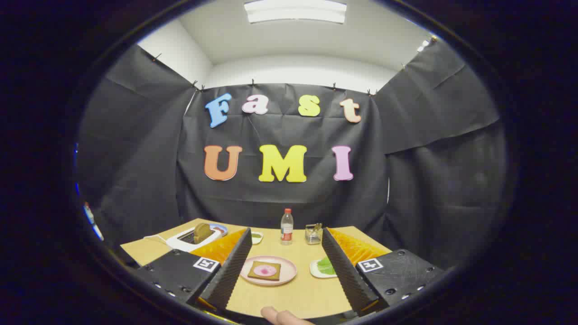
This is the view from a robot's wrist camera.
Range to the small dish @ (257, 237)? Reply in plain English.
Answer: 71.4 centimetres from the camera.
How long would a straight line from the small dish @ (257, 237) to the brown bread slice @ (264, 270) be? Reply in plain English.
Answer: ~35.8 centimetres
Say how far the small white tray @ (315, 270) is from the surface at (363, 73). Reply in plain English.
Answer: I'd say 209.3 centimetres.
